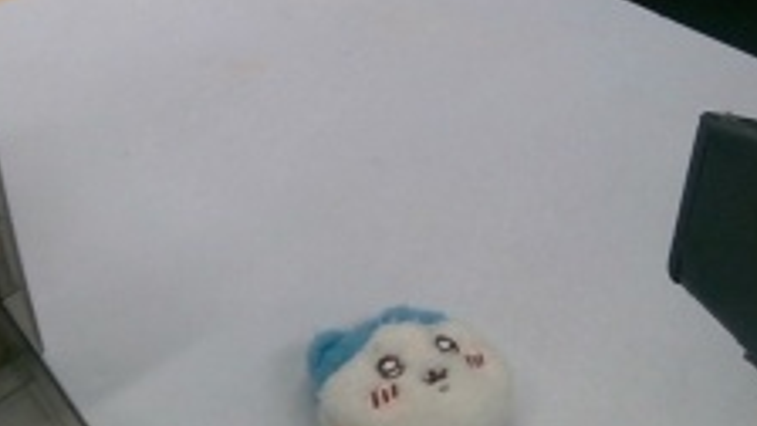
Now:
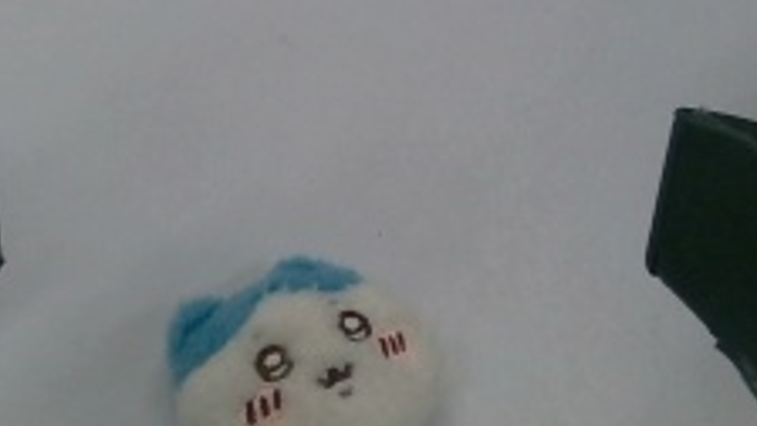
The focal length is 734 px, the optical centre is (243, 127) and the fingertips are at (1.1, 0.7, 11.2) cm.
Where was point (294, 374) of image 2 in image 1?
[406, 374]
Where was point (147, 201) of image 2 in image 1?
[279, 271]
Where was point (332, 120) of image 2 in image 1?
[417, 216]
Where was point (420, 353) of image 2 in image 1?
[496, 368]
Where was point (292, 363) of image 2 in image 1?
[403, 367]
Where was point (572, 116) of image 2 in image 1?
[606, 219]
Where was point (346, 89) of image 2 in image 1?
[426, 195]
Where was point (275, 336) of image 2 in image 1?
[390, 349]
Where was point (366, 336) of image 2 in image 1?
[456, 353]
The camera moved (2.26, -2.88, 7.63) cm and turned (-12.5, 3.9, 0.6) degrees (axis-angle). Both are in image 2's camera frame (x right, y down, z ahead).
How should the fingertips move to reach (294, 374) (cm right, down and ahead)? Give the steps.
In image 1: (406, 374)
Lens distortion: small
With the camera's turn undone = (406, 374) rotated by (12.5, -3.9, -0.6) degrees = (349, 202)
Disparity in y = 202 − 374 = -172 px
Pixels from centre = 202 − 127 = 75 px
Depth = (focal length × move down − pixels from centre × move ahead) / disparity = (734 × (-2.88) − 75 × 7.63) / (-172) = (-2113.92 − 572.25) / (-172) = -2686.17 / (-172) = 15.6 cm
Right of the camera = (x − centre x) × depth / focal length = (294 − 243) × 15.6 / 734 = 1.1 cm
Down from the camera = (y − centre y) × depth / focal length = (374 − 127) × 15.6 / 734 = 5.2 cm
Offset = (right, down, depth) − fingertips = (1.1, 5.2, 15.6) − (1.1, 0.7, 11.2) = (0.0, 4.5, 4.4) cm
Between the fingers? no
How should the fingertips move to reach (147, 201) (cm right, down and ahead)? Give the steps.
In image 1: (279, 271)
Lens distortion: small
With the camera's turn undone = (279, 271) rotated by (12.5, -3.9, -0.6) degrees = (229, 109)
Disparity in y = 109 − 201 = -92 px
Pixels from centre = 109 − 127 = -18 px
Depth = (focal length × move down − pixels from centre × move ahead) / disparity = (734 × (-2.88) − (-18) × 7.63) / (-92) = (-2113.92 − (-137.34)) / (-92) = -1976.58 / (-92) = 21.5 cm
Right of the camera = (x − centre x) × depth / focal length = (147 − 243) × 21.5 / 734 = -2.8 cm
Down from the camera = (y − centre y) × depth / focal length = (201 − 127) × 21.5 / 734 = 2.2 cm
Offset = (right, down, depth) − fingertips = (-2.8, 2.2, 21.5) − (1.1, 0.7, 11.2) = (-3.9, 1.5, 10.3) cm
Between the fingers? no
